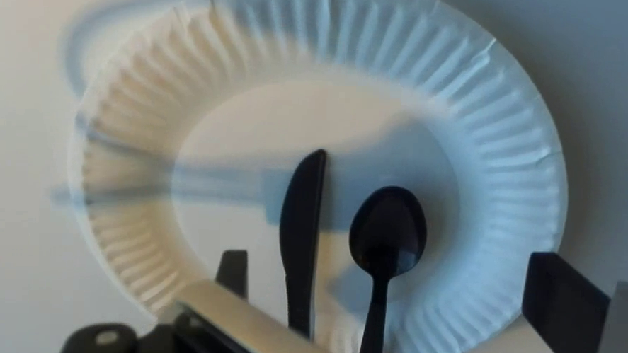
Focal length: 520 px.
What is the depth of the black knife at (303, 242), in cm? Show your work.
Real size ≈ 1.9 cm
Opposite edges: (279, 241), (318, 244)
Size in pixels = √((318 - 279)² + (244 - 241)²) = 39 px
Depth = focal length · real size / size in pixels = 520 · 1.9 / 39 = 25.3 cm
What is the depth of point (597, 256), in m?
0.249
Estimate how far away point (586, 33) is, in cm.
19.2
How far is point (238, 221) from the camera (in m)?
0.264
